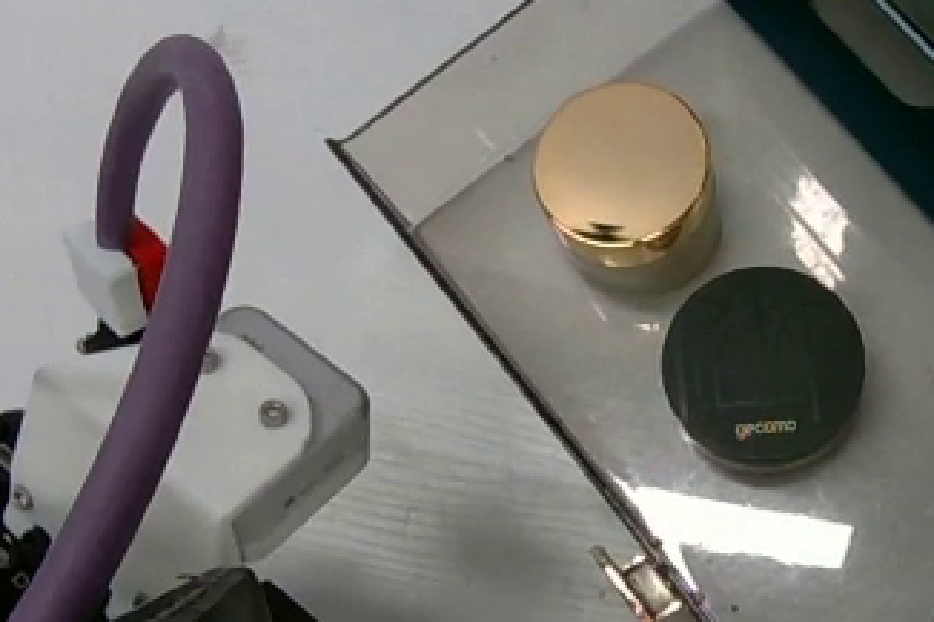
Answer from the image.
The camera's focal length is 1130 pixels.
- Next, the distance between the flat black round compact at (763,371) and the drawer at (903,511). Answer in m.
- Looks like 0.07 m.
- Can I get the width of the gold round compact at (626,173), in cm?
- 5 cm
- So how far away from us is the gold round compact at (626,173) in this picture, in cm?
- Maybe 34 cm.
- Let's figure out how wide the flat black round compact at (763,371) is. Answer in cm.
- Just about 6 cm.
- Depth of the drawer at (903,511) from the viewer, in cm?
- Close to 36 cm.
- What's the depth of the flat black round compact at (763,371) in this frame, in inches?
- Close to 14 in.
